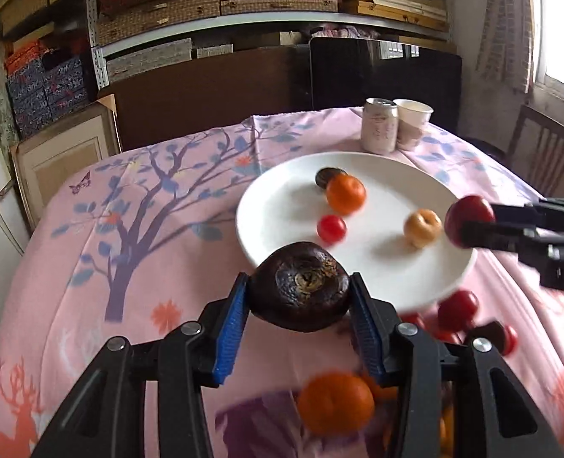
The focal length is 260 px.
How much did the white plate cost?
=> I can't tell the plate's price from a photo.
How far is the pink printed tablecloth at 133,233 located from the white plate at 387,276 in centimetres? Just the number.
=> 29.8
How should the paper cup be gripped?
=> Grip it gently around the sides and keep it upright, since it could crush or spill.
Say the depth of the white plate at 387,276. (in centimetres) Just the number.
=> 22.3
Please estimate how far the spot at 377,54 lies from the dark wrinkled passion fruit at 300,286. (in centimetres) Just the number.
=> 122.4
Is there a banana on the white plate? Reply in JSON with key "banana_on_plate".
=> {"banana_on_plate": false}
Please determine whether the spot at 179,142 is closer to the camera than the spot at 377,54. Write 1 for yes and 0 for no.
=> 1
